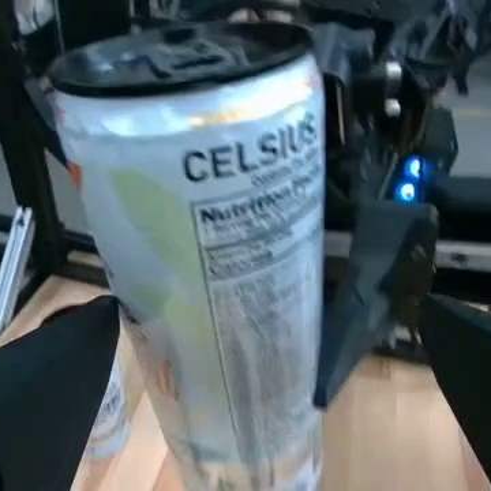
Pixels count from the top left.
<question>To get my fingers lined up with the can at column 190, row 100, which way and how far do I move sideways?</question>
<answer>left by 19 mm</answer>
